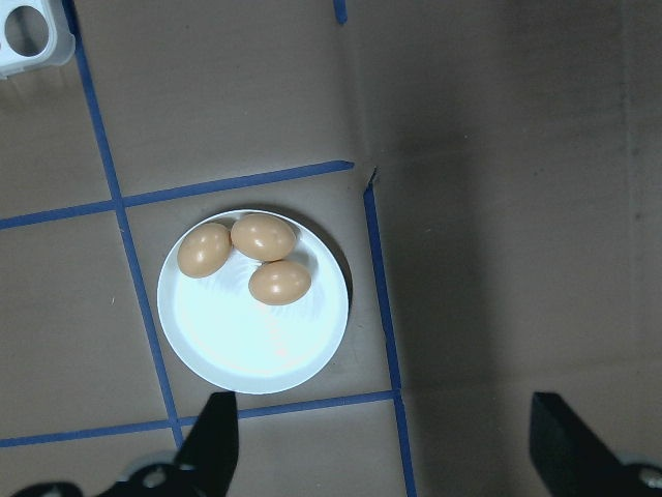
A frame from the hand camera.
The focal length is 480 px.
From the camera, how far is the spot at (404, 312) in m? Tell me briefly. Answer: The spot at (404, 312) is at a depth of 0.467 metres.
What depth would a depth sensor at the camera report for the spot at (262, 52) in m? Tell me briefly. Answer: The spot at (262, 52) appears at a camera distance of 0.424 metres.
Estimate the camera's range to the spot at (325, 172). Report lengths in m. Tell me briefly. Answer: The range from the camera to the spot at (325, 172) is 0.443 metres.
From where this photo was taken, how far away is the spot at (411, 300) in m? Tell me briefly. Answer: The spot at (411, 300) is at a depth of 0.464 metres.
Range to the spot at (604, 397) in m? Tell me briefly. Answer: From where the picture was taken, the spot at (604, 397) is about 0.474 metres away.
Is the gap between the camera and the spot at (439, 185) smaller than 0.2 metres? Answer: No
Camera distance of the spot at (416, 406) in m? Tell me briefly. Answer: Seen from the camera, the spot at (416, 406) lies at a depth of 0.488 metres.
